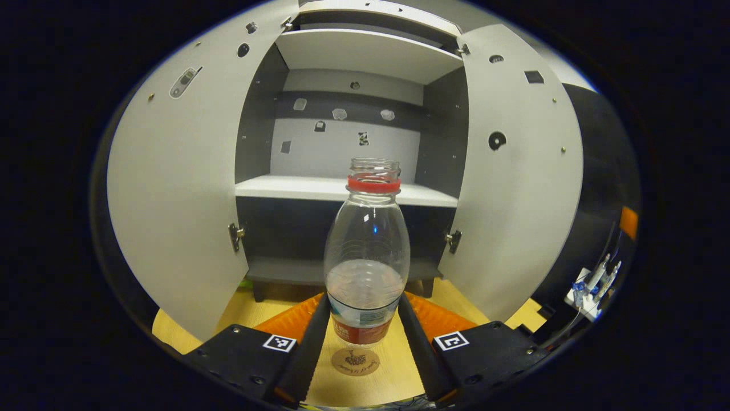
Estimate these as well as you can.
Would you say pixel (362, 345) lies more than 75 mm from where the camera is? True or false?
True
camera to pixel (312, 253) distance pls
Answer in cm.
43 cm
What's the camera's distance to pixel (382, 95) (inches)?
20 in
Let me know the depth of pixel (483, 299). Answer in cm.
25 cm
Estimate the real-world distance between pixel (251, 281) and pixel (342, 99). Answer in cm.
68 cm
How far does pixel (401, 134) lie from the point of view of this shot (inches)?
22 in
